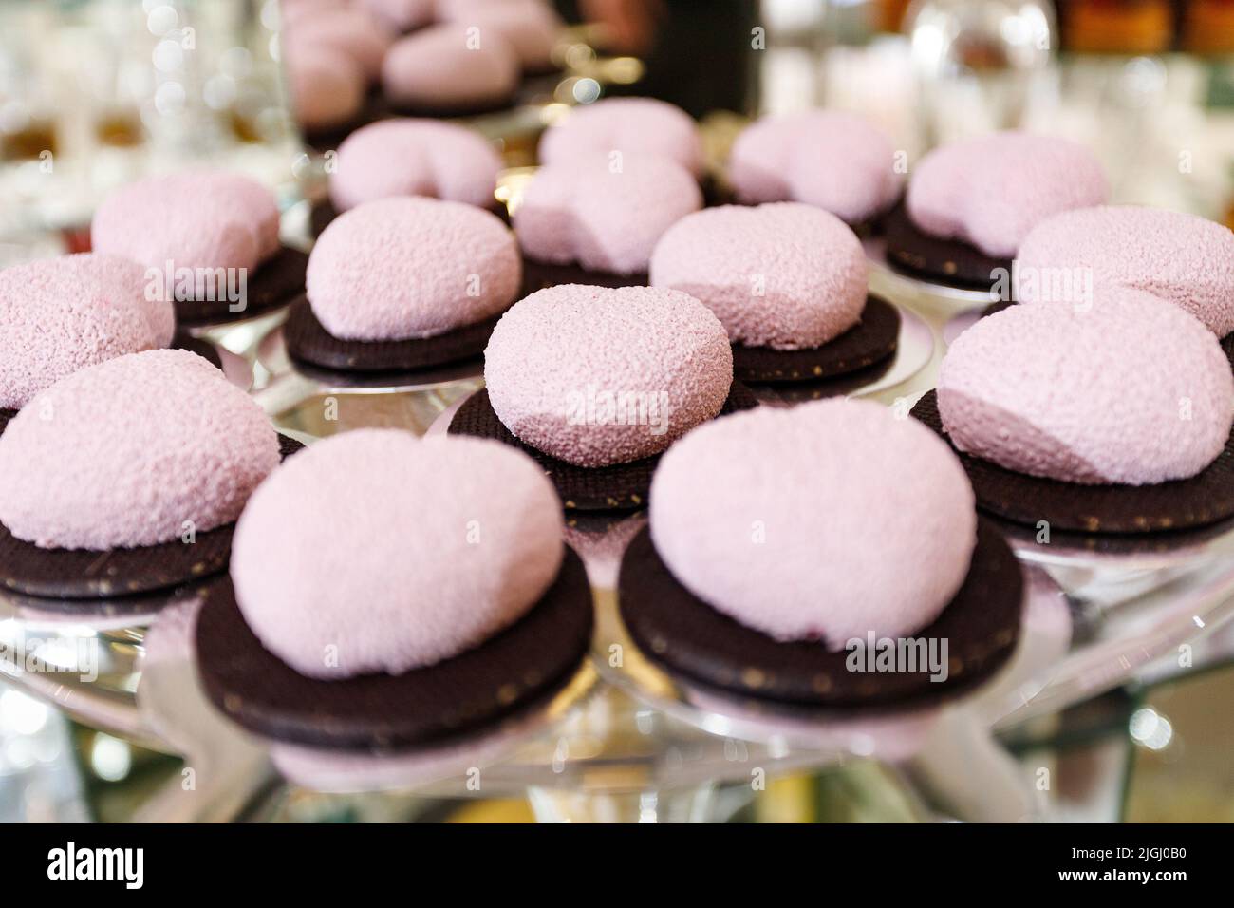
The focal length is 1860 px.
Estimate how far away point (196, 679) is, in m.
0.377
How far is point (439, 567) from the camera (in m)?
0.360
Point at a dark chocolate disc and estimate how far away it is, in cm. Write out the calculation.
Position in the image: (813, 664)
Edges: (628, 630), (1017, 637)
Size in the image = √((1017 − 628)² + (637 − 630)²) = 389 px
Real size ≈ 7.7 cm
Depth = focal length × real size / size in the image = 1860 × 7.7 / 389 = 36.8 cm
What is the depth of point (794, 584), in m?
0.360
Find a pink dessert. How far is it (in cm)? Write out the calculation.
Position in the image: (394, 550)
Edges: (235, 587), (559, 513)
Size in the image = √((559 − 235)² + (587 − 513)²) = 332 px
Real size ≈ 6.5 cm
Depth = focal length × real size / size in the image = 1860 × 6.5 / 332 = 36.4 cm
